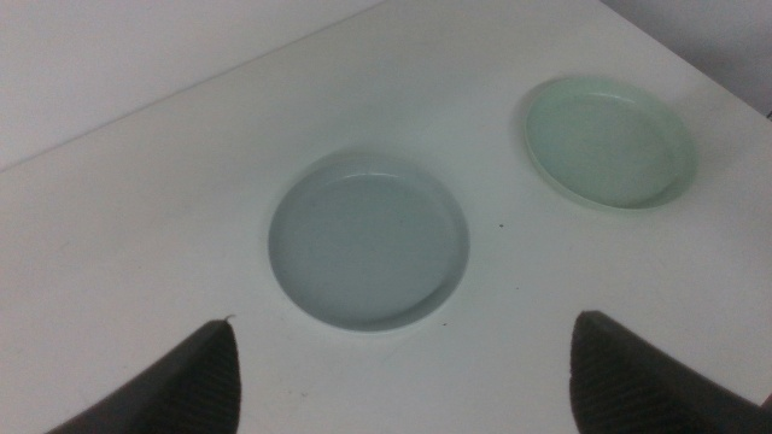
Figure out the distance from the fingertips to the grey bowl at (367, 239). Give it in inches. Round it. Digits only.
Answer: 16
